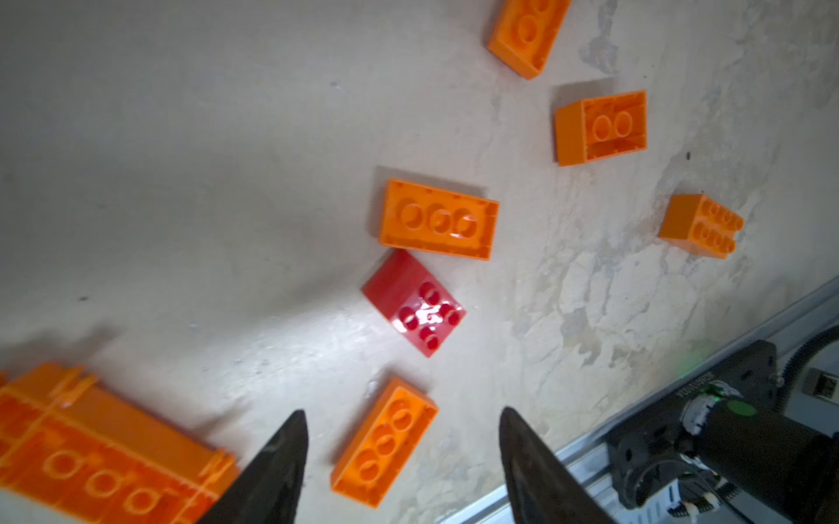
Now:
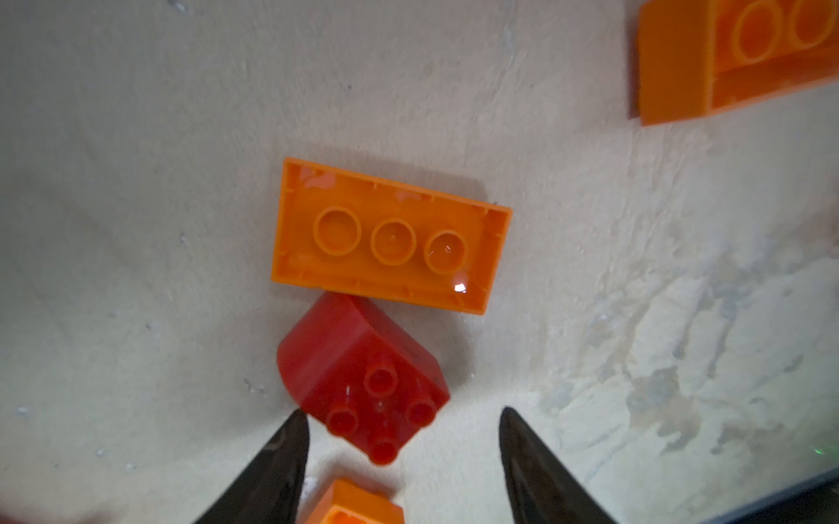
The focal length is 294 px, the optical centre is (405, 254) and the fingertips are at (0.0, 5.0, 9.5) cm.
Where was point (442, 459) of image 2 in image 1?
[455, 369]
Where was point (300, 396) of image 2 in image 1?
[382, 309]
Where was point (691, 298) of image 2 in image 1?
[590, 264]
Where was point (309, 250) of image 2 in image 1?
[397, 225]
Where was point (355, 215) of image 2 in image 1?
[424, 206]
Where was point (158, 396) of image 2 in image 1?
[285, 317]
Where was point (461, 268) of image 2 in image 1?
[475, 235]
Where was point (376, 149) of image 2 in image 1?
[429, 171]
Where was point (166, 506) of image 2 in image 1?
[275, 403]
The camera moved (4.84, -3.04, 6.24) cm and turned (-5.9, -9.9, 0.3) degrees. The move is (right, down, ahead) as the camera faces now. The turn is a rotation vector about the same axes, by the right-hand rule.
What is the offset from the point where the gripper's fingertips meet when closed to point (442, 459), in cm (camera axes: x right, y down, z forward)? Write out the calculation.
Same point in image 1: (455, 369)
Lens distortion: small
Without the rotation = (455, 369) rotated by (5.9, 9.9, -0.3) degrees = (507, 339)
Disparity in y = 339 − 459 = -120 px
Pixels from centre = 339 − 254 = 85 px
Depth = (focal length × move down − pixels from centre × move ahead) / disparity = (294 × (-3.04) − 85 × 6.24) / (-120) = (-893.76 − 530.4) / (-120) = -1424.16 / (-120) = 11.9 cm
Right of the camera ≈ 1.5 cm
Down from the camera ≈ 7.9 cm
From the fingertips = (right, down, depth) − fingertips = (1.5, 7.9, 11.9) − (0.0, 5.0, 9.5) = (1.5, 2.9, 2.4) cm
Would the fingertips close on that exact spot? no
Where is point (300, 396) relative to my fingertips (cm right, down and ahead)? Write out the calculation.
Same point in image 1: (382, 309)
Lens distortion: small
Without the rotation = (382, 309) rotated by (5.9, 9.9, -0.3) degrees = (433, 278)
Disparity in x = 433 − 300 = 133 px
Pixels from centre = 433 − 405 = 28 px
Depth = (focal length × move right − pixels from centre × move ahead) / disparity = (294 × 4.84 − 28 × 6.24) / 133 = (1422.96 − 174.72) / 133 = 1248.24 / 133 = 9.4 cm
Right of the camera ≈ -3.3 cm
Down from the camera ≈ 4.2 cm
From the fingertips = (right, down, depth) − fingertips = (-3.3, 4.2, 9.4) − (0.0, 5.0, 9.5) = (-3.3, -0.8, -0.1) cm
Would the fingertips close on that exact spot? maybe
